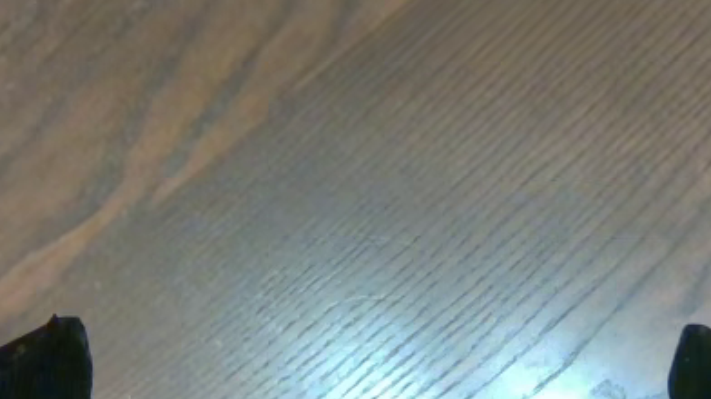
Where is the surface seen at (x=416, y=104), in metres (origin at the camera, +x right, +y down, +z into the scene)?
(0.025, -0.039, 0.237)

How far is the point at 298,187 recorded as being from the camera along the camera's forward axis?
0.244 m

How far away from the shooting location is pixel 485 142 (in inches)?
9.42

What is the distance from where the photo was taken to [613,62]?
0.232 metres

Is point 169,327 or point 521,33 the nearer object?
point 521,33

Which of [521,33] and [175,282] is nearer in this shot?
[521,33]

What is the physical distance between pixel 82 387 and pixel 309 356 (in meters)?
0.167

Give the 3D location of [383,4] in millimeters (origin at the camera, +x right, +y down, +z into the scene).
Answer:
(11, -78, 229)

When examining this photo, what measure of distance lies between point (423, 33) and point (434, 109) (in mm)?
31

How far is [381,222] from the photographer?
0.810ft

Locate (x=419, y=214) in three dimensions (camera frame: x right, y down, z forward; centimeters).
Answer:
(2.7, 0.6, 24.6)

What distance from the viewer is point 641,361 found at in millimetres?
259

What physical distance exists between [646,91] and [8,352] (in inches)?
9.23

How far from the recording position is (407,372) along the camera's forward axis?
26.1 cm

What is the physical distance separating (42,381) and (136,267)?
0.566ft

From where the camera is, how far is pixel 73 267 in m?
0.253

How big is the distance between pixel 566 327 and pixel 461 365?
0.159 feet

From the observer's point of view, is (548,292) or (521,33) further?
(548,292)

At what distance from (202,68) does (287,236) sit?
3.03 inches

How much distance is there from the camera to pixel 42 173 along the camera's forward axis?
24.5 centimetres

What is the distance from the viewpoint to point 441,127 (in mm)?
238
